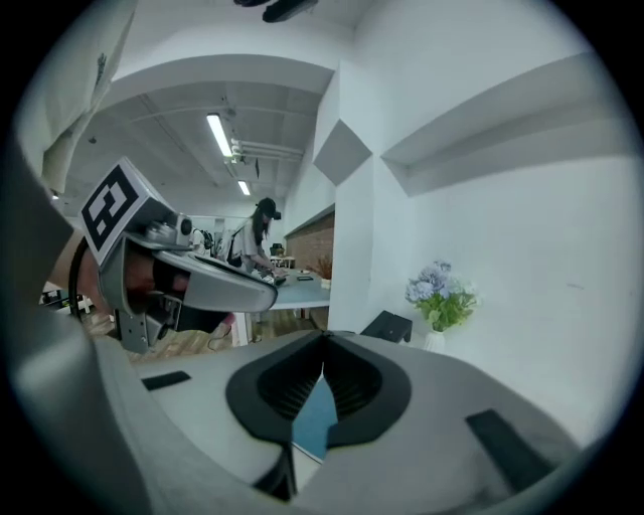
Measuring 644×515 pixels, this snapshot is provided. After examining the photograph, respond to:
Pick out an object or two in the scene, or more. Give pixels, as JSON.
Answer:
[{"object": "person", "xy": [260, 239]}, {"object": "notebook", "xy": [315, 417]}]

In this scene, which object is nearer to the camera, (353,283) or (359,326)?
(359,326)

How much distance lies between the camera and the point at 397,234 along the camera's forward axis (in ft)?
1.876

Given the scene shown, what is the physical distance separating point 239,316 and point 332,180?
102.1 centimetres

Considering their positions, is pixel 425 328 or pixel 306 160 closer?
pixel 425 328

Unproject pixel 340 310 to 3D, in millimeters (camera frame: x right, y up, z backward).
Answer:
(90, -296, -787)

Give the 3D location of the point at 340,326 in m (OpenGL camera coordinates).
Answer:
(0.090, -0.383, -0.771)

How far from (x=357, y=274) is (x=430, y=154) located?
57.5 centimetres

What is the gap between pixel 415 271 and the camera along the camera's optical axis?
0.563 m

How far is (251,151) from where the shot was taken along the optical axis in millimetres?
2250

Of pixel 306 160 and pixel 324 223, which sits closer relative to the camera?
pixel 324 223

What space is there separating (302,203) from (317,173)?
76.4 centimetres

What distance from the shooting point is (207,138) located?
6.391ft

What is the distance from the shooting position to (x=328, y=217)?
1551 millimetres

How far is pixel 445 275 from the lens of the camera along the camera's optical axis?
29.4 centimetres

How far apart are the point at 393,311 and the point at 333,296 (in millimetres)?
383

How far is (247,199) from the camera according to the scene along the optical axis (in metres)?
4.137

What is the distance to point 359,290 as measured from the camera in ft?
2.012
